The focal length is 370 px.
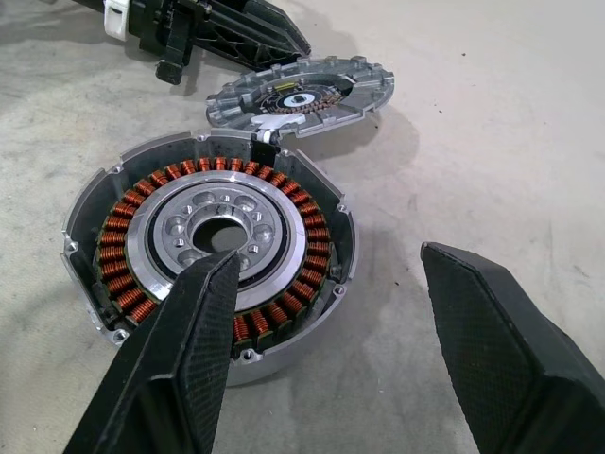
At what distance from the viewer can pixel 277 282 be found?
112 mm

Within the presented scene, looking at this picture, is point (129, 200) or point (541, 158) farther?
point (541, 158)

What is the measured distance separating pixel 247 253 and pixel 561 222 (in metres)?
0.146

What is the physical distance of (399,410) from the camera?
0.112 m

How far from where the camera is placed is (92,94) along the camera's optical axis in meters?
0.182

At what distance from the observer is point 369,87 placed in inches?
6.84

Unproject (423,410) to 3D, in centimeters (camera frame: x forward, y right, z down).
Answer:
(11.3, 3.9, 5.6)

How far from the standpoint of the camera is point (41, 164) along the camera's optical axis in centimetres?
15.3

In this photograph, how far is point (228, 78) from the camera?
20.3 cm

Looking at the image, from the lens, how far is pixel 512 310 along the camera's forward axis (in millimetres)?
66

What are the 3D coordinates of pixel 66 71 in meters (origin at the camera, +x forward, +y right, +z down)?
(0.190, -0.121, -0.082)

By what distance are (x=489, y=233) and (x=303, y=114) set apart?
3.74 inches

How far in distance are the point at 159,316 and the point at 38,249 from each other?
91mm

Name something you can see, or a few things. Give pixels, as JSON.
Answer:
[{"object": "motor housing", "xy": [213, 248]}]

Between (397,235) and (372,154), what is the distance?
50 mm

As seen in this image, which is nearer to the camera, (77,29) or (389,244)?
(389,244)

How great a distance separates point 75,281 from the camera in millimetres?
97

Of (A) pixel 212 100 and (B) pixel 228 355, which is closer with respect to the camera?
(B) pixel 228 355
